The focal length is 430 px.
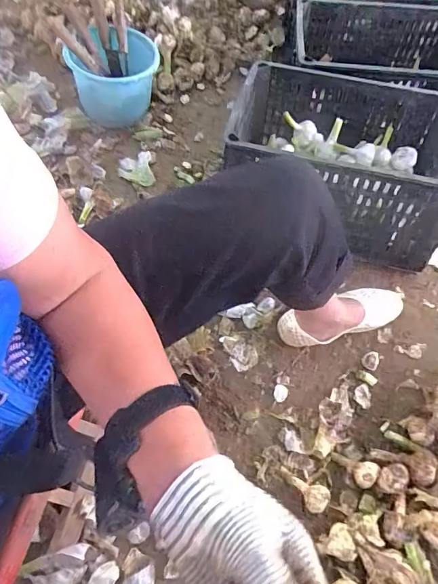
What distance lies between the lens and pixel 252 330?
815mm

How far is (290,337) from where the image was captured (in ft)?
2.552

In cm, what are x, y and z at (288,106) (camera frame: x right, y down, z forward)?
(15.5, -41.4, 95.3)

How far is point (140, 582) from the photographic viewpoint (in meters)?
0.581

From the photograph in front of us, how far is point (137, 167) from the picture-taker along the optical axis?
3.273ft

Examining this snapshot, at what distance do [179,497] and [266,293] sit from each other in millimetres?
606

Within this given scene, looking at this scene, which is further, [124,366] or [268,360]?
[268,360]

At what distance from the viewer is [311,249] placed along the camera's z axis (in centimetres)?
43.0

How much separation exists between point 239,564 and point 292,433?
0.503 meters

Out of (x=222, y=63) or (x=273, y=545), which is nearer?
(x=273, y=545)

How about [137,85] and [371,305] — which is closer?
[371,305]

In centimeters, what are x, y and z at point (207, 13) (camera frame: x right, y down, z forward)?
(-3.6, -90.2, 138.4)

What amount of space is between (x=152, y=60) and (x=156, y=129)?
15.1 centimetres

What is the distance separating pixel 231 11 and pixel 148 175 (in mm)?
742

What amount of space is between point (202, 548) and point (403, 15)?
1271 mm

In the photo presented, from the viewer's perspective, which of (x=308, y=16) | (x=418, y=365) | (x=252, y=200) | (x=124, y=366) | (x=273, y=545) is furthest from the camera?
(x=308, y=16)

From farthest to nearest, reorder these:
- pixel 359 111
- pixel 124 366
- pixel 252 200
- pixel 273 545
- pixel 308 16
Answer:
1. pixel 308 16
2. pixel 359 111
3. pixel 252 200
4. pixel 124 366
5. pixel 273 545

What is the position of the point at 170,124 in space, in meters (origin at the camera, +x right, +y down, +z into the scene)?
(-0.124, -0.428, 1.090)

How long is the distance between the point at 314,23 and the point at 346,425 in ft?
3.387

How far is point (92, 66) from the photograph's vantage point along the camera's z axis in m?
1.025

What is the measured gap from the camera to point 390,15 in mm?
1068

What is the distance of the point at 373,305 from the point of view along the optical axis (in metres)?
0.794

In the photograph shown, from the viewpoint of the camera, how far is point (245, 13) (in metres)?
1.296
